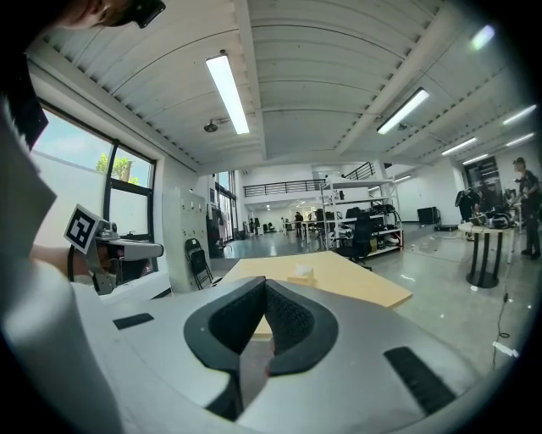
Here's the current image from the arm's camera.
Question: Camera distance of the spot at pixel column 187, row 210 in feet? Use a full sentence.
Answer: In this image, the depth of the spot at pixel column 187, row 210 is roughly 6.7 feet.

Question: Camera distance of the spot at pixel column 379, row 178 in feet? Use a full sentence.
Answer: In this image, the depth of the spot at pixel column 379, row 178 is roughly 9.5 feet.

Question: Camera distance of the spot at pixel column 222, row 170 in feet? Use a full sentence.
Answer: In this image, the depth of the spot at pixel column 222, row 170 is roughly 10.1 feet.

Question: Camera distance of the spot at pixel column 385, row 210 in feet? Use a full sentence.
Answer: In this image, the depth of the spot at pixel column 385, row 210 is roughly 7.8 feet.

Question: Camera distance of the spot at pixel column 159, row 169 in feet? Use a full sentence.
Answer: In this image, the depth of the spot at pixel column 159, row 169 is roughly 6.2 feet.

Question: Camera distance of the spot at pixel column 223, row 227 in feet? Use a full sentence.
Answer: In this image, the depth of the spot at pixel column 223, row 227 is roughly 12.4 feet.

Question: In this picture, how far from the camera is the spot at pixel column 372, row 118 in feet? Use a full sentence.
Answer: The camera sees the spot at pixel column 372, row 118 at a depth of 4.9 feet.

